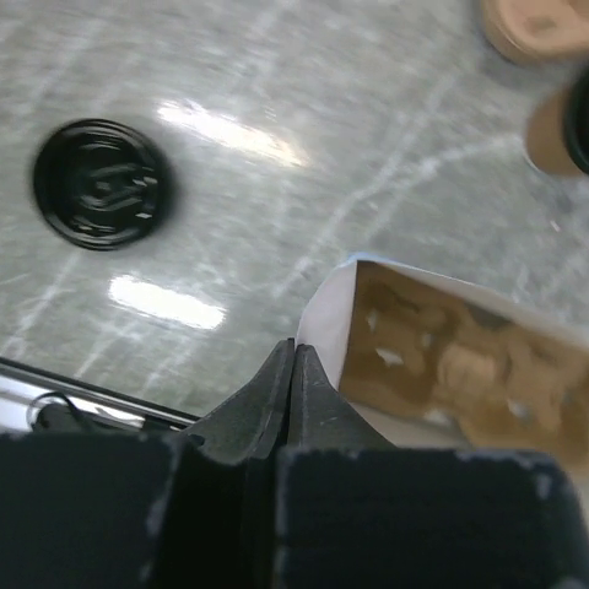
> width of the black lid located at (102, 184), in mm? Just the number.
89
> What depth does the camera see the brown pulp cup carrier located at (549, 33) at, in mm? Just the number.
327
